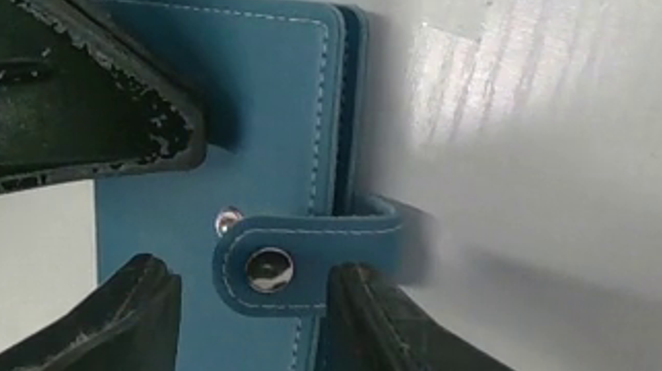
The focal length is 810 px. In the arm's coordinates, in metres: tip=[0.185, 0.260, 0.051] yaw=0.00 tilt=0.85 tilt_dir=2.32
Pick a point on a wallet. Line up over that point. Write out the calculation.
Wallet: at (254, 227)
Spot straight below the gripper: (302, 246)
Error right in the image ≈ -0.008 m
Error up in the image ≈ 0.004 m
Image right, in the arm's axes = (cos(yaw), sin(yaw)) = (cos(0.00), sin(0.00)) = (1.000, 0.000)
Image up, in the arm's axes = (-sin(yaw), cos(yaw)) = (0.000, 1.000)
Move = error right × image right + error up × image up = -0.008 × (1.000, 0.000) + 0.004 × (0.000, 1.000) = (-0.008, 0.004) m
Target = tip + move = (0.185, 0.260) + (-0.008, 0.004) = (0.177, 0.264) m
Length of the move = √((-0.008)² + 0.004²) = 0.009 m
Lined up already (within 0.02 m)? 0.009 < 0.02, so yes
